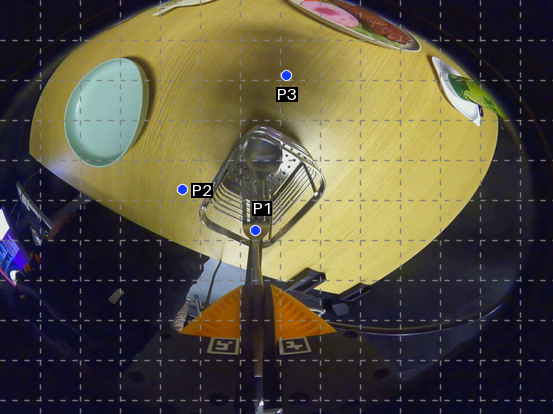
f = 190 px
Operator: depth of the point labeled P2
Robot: Approx. 239 mm.
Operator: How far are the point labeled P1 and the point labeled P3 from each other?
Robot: Approx. 190 mm.
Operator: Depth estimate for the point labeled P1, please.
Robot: Approx. 158 mm.
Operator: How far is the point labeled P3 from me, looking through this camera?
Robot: Approx. 156 mm.
